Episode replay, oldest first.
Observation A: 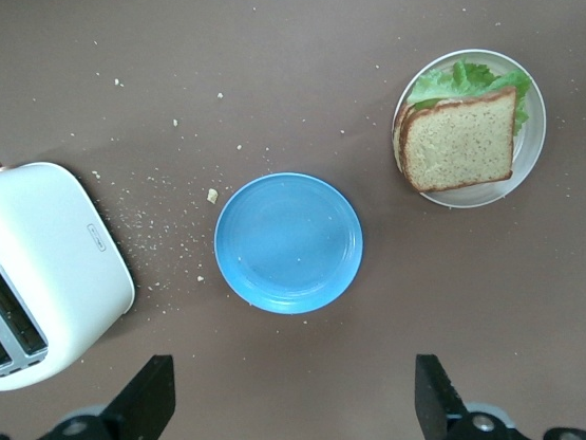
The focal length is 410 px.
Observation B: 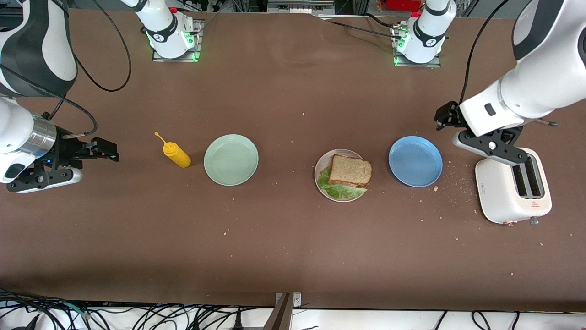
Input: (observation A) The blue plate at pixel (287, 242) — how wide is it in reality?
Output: 197mm wide.
